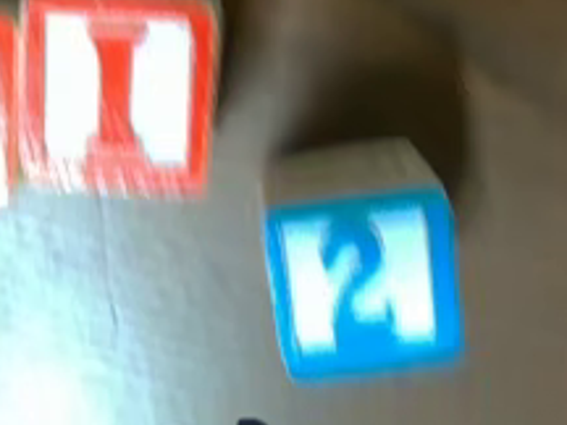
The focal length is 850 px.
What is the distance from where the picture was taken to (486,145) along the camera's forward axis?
0.166 metres

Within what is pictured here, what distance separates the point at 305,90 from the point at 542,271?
6.0cm

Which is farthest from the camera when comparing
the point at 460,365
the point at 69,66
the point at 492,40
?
the point at 460,365

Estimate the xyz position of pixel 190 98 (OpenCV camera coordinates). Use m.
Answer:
(-0.015, -0.018, 0.130)

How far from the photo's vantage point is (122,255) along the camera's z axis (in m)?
0.170

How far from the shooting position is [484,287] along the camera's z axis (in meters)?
0.176

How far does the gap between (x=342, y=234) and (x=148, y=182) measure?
0.032 meters

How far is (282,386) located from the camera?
18.1 centimetres

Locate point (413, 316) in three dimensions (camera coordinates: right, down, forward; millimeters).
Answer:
(21, 17, 143)

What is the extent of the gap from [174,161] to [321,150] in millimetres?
40

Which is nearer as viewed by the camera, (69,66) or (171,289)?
(69,66)

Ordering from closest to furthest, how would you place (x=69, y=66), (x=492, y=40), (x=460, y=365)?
(x=69, y=66) < (x=492, y=40) < (x=460, y=365)

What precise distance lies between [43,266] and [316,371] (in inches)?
2.42

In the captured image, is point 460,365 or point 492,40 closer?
point 492,40

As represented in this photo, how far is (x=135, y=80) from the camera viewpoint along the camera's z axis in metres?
0.128

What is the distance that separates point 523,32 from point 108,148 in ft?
0.260

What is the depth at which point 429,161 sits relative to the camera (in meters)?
0.166

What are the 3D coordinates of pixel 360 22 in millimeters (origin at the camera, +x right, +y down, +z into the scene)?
(14, -35, 157)

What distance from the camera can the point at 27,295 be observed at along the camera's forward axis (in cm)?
17.2

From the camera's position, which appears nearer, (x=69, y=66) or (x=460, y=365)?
(x=69, y=66)

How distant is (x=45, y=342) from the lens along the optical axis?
0.576 ft

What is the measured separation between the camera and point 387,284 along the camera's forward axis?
0.141 meters
